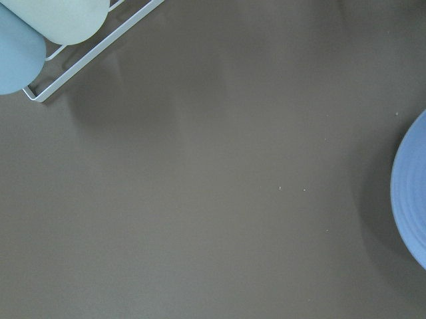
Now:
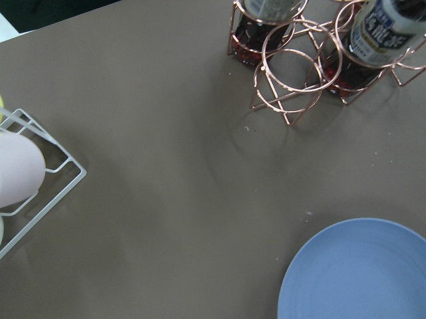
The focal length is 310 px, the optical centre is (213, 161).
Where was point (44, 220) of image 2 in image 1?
[139, 26]
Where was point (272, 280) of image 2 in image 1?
[384, 136]
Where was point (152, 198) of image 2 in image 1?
[263, 20]
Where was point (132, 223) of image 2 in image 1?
[236, 45]
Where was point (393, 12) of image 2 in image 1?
out of view
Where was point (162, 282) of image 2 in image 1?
[260, 115]
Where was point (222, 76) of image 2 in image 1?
out of view
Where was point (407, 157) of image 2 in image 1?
out of view
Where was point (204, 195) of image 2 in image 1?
[324, 26]
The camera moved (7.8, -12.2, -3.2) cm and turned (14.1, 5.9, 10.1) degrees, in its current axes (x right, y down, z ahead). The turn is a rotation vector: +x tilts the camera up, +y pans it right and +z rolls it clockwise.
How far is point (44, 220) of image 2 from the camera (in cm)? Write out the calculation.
Match in image 1: (139, 26)
Lens distortion: small
With the camera's turn undone = (139, 26) rotated by (-14.1, -5.9, -10.1) degrees = (95, 123)
Disparity in y = 123 - 220 = -97 px
Pixels from centre = 123 - 161 = -38 px
Depth = (focal length * move down - pixels from centre * move ahead) / disparity = (310 * (-12.2) - (-38) * (-3.2)) / (-97) = (-3782 - 121.6) / (-97) = -3903.6 / (-97) = 40.2 cm
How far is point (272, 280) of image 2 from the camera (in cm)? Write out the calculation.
Match in image 1: (384, 136)
Lens distortion: small
With the camera's turn undone = (384, 136) rotated by (-14.1, -5.9, -10.1) degrees = (344, 186)
Disparity in y = 186 - 280 = -94 px
Pixels from centre = 186 - 161 = 25 px
Depth = (focal length * move down - pixels from centre * move ahead) / disparity = (310 * (-12.2) - 25 * (-3.2)) / (-94) = (-3782 - (-80)) / (-94) = -3702 / (-94) = 39.4 cm
